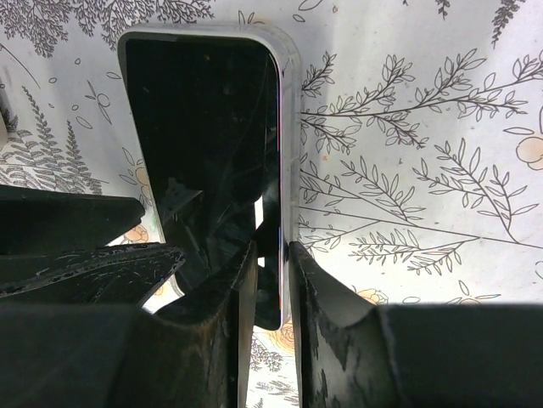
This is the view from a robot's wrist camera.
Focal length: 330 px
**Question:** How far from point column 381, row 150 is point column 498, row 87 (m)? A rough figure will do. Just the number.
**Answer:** 0.04

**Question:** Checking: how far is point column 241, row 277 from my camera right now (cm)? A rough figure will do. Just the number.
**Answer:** 11

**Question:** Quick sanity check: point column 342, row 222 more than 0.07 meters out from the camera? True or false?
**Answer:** True.

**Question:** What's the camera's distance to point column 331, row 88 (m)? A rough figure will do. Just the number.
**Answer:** 0.13

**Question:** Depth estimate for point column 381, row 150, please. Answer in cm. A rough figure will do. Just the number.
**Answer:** 13

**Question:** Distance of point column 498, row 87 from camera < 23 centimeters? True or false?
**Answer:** True.

